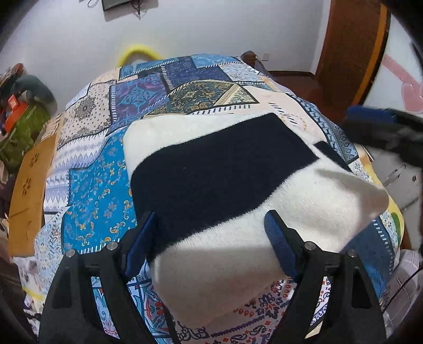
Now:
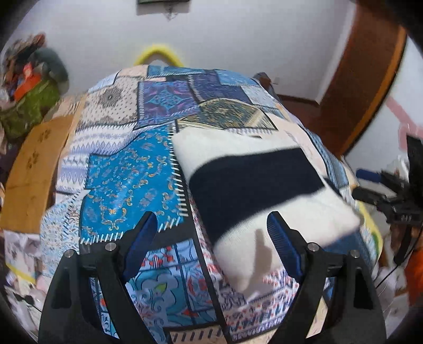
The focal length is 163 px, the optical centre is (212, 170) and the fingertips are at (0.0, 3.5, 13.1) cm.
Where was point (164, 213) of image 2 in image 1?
[125, 224]
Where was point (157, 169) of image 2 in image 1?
[117, 175]
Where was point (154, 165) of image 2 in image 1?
[115, 171]
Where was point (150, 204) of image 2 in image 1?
[113, 216]
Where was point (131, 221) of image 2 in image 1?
[98, 235]
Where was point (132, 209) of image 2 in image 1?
[98, 222]
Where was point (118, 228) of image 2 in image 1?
[89, 244]
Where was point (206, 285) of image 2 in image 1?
[163, 309]
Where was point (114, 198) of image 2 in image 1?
[83, 212]
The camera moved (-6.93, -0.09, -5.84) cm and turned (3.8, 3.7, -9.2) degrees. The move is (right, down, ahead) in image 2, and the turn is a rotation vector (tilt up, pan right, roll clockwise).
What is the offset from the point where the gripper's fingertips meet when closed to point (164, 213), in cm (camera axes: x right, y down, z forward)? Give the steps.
Same point in image 1: (125, 224)
Lens distortion: too large to triangulate
Estimated depth ≈ 24.0 cm
Right of the camera ≈ -7.4 cm
Down from the camera ≈ 6.6 cm
From the fingertips = (right, down, depth) − fingertips = (-7.4, 6.6, 24.0) − (0.0, 3.5, 13.1) = (-7.4, 3.1, 10.9) cm
Between the fingers? no
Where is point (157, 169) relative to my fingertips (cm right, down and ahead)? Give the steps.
Same point in image 1: (117, 175)
Lens distortion: too large to triangulate
Estimated depth ≈ 28.2 cm
Right of the camera ≈ -9.9 cm
Down from the camera ≈ -0.3 cm
From the fingertips = (right, down, depth) − fingertips = (-9.9, -0.3, 28.2) − (0.0, 3.5, 13.1) = (-9.9, -3.8, 15.1) cm
Between the fingers? no
